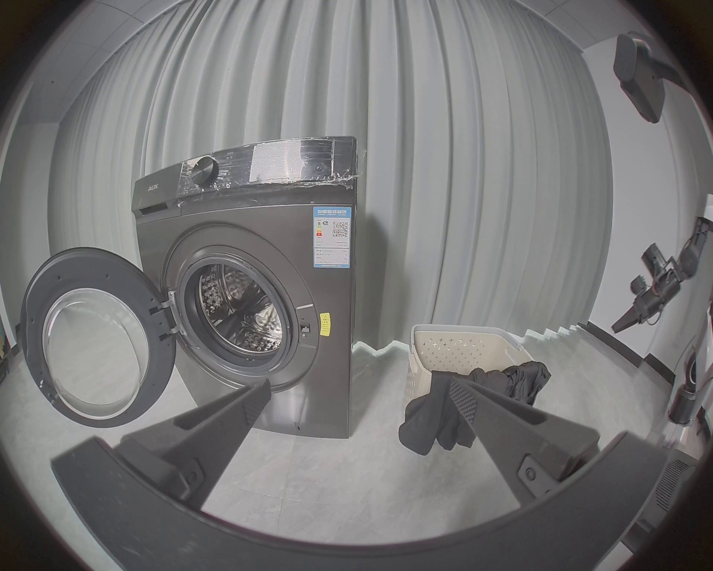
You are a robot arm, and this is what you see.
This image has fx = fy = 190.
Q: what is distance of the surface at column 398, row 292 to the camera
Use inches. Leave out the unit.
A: 39.5
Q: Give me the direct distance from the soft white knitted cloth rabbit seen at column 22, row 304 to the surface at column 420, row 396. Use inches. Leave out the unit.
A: can't see any soft white knitted cloth rabbit
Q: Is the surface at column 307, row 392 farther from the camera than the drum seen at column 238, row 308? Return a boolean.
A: false
